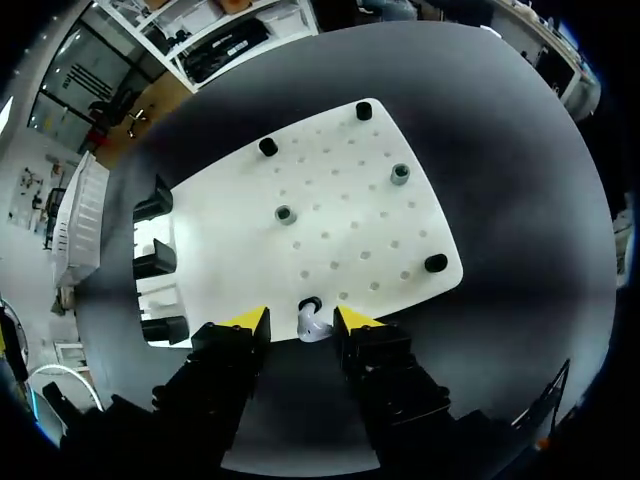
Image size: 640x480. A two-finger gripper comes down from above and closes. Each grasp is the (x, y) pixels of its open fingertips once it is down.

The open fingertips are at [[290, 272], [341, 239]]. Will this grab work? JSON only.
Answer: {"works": false, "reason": "misses"}

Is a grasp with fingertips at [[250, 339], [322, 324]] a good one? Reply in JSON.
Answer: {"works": false, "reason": "finger_hits_object"}

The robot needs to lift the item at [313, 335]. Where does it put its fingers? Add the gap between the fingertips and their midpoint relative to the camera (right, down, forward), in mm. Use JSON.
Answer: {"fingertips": [[291, 328], [343, 299]], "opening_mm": 37, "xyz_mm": [5, 49, 120]}

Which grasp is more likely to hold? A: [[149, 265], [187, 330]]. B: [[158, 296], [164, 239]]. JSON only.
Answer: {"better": "B", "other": "finger_hits_object"}

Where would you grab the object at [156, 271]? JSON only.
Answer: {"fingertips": [[148, 239], [180, 296]]}

